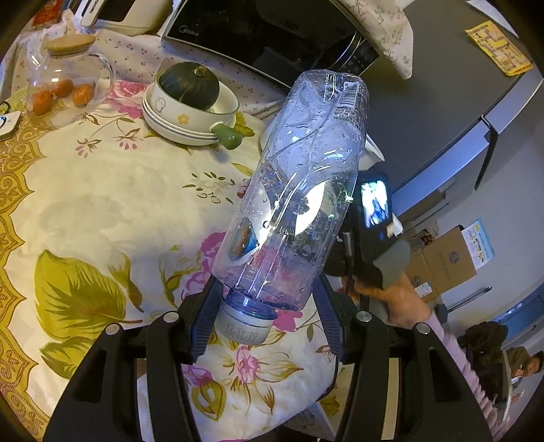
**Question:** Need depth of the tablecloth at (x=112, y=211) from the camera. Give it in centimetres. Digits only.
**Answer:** 18.5

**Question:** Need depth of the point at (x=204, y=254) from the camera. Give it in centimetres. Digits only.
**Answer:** 23.4

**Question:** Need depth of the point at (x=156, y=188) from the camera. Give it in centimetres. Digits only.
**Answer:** 23.7

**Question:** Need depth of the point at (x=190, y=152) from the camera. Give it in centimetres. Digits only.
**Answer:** 30.4

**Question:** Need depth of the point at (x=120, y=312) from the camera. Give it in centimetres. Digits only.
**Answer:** 14.3

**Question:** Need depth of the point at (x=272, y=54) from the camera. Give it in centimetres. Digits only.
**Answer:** 33.5

